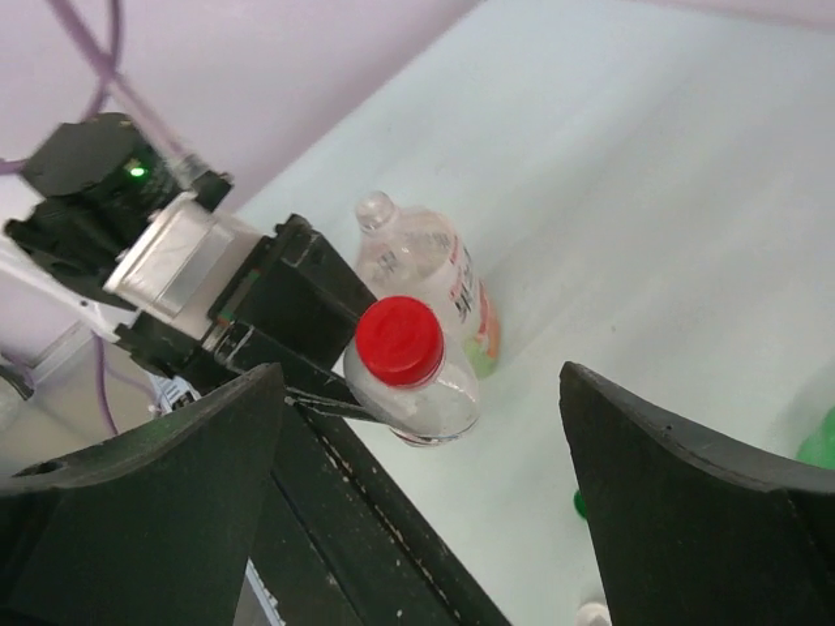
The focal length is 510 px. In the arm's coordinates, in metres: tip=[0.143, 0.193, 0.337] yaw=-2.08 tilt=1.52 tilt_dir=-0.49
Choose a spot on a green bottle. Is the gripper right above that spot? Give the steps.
Green bottle: pixel (816, 450)
Going straight down, the gripper lands at: (566, 565)
Error right in the picture: about 0.187 m
Error up in the picture: about 0.059 m
Picture right, in the arm's axes = (cos(yaw), sin(yaw)) = (cos(-2.08), sin(-2.08)) = (-0.487, -0.873)
Picture up, in the arm's axes = (-sin(yaw), cos(yaw)) = (0.873, -0.487)
Move = error right * picture right + error up * picture up = 0.187 * (-0.487, -0.873) + 0.059 * (0.873, -0.487) = (-0.040, -0.192) m
Goal = tip + move = (0.143, 0.193) + (-0.040, -0.192) = (0.103, 0.001) m
Length of the move = sqrt((-0.040)^2 + (-0.192)^2) = 0.196 m
Lined up (within 0.02 m)? 0.196 >= 0.02, so no
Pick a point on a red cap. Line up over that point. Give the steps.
Red cap: pixel (398, 331)
Going straight down, the gripper lands at: (566, 565)
Error right in the picture: about -0.014 m
Error up in the picture: about 0.028 m
Picture right, in the arm's axes = (cos(yaw), sin(yaw)) = (cos(-2.08), sin(-2.08)) = (-0.487, -0.873)
Picture up, in the arm's axes = (-sin(yaw), cos(yaw)) = (0.873, -0.487)
Move = error right * picture right + error up * picture up = -0.014 * (-0.487, -0.873) + 0.028 * (0.873, -0.487) = (0.031, -0.001) m
Goal = tip + move = (0.143, 0.193) + (0.031, -0.001) = (0.174, 0.192) m
Length of the move = sqrt(0.031^2 + (-0.001)^2) = 0.031 m
Lined up before moving (within 0.02 m)? 0.031 >= 0.02, so no
